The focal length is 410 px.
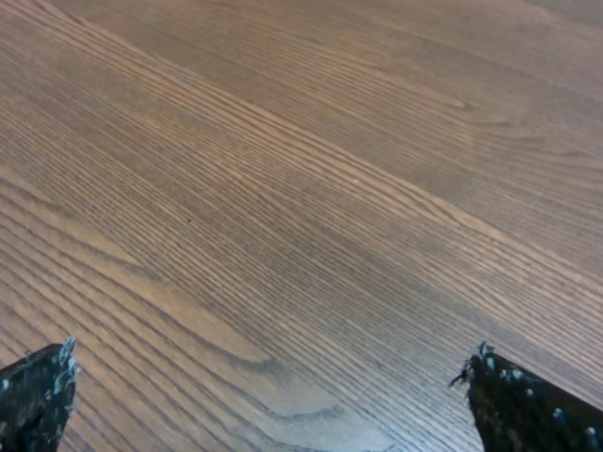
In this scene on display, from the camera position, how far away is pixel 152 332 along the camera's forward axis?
210 millimetres

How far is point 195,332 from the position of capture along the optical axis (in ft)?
0.70

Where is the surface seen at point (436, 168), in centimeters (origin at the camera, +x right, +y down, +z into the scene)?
(10.0, -4.3, 31.1)

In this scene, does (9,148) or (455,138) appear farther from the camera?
(455,138)

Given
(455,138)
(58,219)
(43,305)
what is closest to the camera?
(43,305)

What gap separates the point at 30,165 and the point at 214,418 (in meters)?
0.21

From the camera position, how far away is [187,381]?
19.8 cm

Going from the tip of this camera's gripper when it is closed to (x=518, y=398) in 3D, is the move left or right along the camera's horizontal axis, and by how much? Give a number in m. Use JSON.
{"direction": "right", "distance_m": 0.048}

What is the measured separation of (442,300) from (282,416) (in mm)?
114

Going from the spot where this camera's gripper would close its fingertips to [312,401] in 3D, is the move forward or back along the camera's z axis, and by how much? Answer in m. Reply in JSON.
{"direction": "forward", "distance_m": 0.105}

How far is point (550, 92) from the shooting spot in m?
0.39

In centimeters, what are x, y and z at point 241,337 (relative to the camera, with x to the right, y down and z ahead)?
(-3.2, 5.9, 21.5)

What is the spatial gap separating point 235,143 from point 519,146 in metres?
0.23

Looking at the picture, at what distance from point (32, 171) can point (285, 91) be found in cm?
20.4

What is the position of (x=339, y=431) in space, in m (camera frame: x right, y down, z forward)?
(0.018, 0.097, 0.193)

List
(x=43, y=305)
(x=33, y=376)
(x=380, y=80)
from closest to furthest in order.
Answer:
(x=33, y=376) → (x=43, y=305) → (x=380, y=80)

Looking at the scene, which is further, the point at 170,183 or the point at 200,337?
the point at 170,183

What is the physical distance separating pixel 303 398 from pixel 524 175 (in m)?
0.24

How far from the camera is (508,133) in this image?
13.67 inches

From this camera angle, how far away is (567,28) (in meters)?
0.48

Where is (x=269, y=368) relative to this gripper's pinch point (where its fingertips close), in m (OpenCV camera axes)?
(-0.010, 0.039, 0.112)

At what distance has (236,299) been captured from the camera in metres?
0.23

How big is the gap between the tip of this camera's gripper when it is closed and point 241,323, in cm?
12.9

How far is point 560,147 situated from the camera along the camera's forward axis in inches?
13.52

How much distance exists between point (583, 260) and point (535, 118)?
148mm

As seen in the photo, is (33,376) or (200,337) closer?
(33,376)

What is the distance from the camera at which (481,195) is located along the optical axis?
299 millimetres
